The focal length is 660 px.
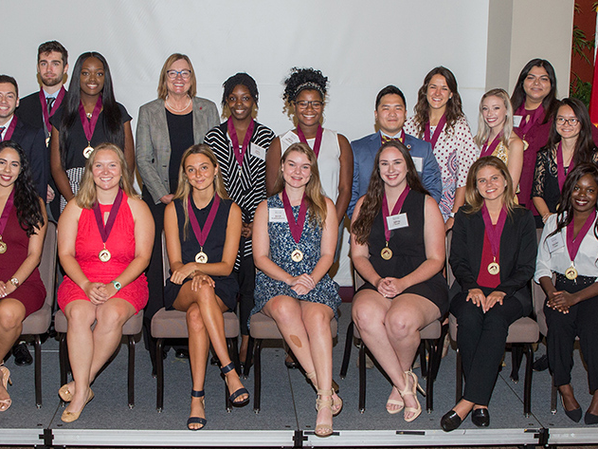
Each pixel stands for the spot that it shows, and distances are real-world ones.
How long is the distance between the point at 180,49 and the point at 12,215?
2.30 m

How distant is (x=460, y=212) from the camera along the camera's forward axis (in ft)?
11.8

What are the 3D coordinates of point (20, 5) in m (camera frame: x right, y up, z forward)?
(-2.15, 1.69, 5.00)

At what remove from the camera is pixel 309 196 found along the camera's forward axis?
3.53 metres

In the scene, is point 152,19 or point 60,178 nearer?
point 60,178

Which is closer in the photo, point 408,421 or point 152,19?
point 408,421

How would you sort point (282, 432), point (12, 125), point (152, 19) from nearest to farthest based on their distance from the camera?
point (282, 432)
point (12, 125)
point (152, 19)

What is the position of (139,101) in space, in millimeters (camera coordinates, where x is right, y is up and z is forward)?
(-1282, 992, 5251)

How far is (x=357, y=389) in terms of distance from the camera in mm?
3666

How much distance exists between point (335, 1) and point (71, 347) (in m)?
3.48

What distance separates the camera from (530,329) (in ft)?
11.1

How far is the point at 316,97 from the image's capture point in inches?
150

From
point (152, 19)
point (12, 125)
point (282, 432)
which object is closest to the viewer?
point (282, 432)

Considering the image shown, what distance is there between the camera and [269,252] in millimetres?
3555

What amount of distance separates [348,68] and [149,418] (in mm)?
3283

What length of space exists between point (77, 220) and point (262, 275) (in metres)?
1.02

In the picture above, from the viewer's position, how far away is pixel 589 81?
6.27 m

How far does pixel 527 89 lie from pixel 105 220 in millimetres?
2702

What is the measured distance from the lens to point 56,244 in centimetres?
366

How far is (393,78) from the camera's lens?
5.43m

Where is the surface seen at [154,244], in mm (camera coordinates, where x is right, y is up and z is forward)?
(-860, -119, 3899)

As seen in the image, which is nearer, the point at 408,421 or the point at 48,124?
the point at 408,421

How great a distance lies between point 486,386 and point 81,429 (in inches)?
77.2
